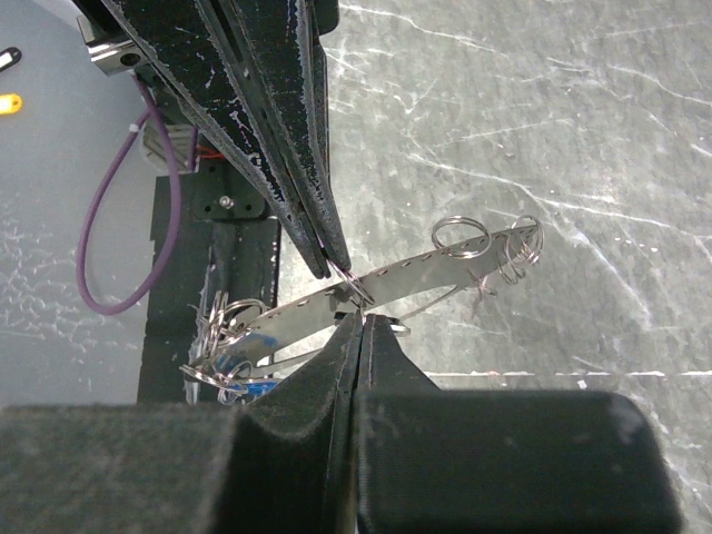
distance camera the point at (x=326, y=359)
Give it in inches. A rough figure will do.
4 in
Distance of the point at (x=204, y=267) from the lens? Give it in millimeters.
452 mm
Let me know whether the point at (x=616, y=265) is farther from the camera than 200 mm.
yes
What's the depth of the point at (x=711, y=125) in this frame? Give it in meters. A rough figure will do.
0.40 m
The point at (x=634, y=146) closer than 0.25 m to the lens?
no
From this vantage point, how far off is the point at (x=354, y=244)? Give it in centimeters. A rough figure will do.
43 cm
